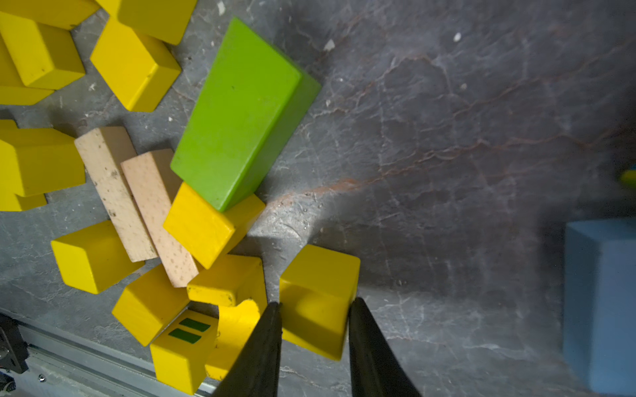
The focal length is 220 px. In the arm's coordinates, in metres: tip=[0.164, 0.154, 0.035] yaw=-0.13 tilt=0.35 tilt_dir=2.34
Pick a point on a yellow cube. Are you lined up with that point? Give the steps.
Yellow cube: at (319, 280)
Going straight down, the gripper lands at: (314, 319)
Offset right in the image ≈ 0.002 m
Offset up in the image ≈ 0.015 m
Image right, in the arm's axes = (cos(yaw), sin(yaw)) = (cos(-0.13), sin(-0.13)) = (0.992, -0.130)
Image up, in the arm's axes = (-sin(yaw), cos(yaw)) = (0.130, 0.992)
Move = offset right × image right + offset up × image up = 0.002 × (0.992, -0.130) + 0.015 × (0.130, 0.992) = (0.004, 0.015) m
Target = tip + move = (0.164, 0.154) + (0.004, 0.015) = (0.168, 0.169) m
Length of the move = √(0.004² + 0.015²) = 0.016 m
Lined up (within 0.02 m)? 0.016 < 0.02, so yes
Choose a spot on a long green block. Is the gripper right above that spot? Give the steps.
Long green block: at (259, 93)
Going straight down, the gripper lands at: (314, 319)
Offset right in the image ≈ -0.019 m
Offset up in the image ≈ 0.084 m
Image right, in the arm's axes = (cos(yaw), sin(yaw)) = (cos(-0.13), sin(-0.13)) = (0.992, -0.130)
Image up, in the arm's axes = (-sin(yaw), cos(yaw)) = (0.130, 0.992)
Move = offset right × image right + offset up × image up = -0.019 × (0.992, -0.130) + 0.084 × (0.130, 0.992) = (-0.008, 0.086) m
Target = tip + move = (0.164, 0.154) + (-0.008, 0.086) = (0.156, 0.240) m
Length of the move = √((-0.008)² + 0.086²) = 0.086 m
Lined up (within 0.02 m)? 0.086 ≥ 0.02, so no
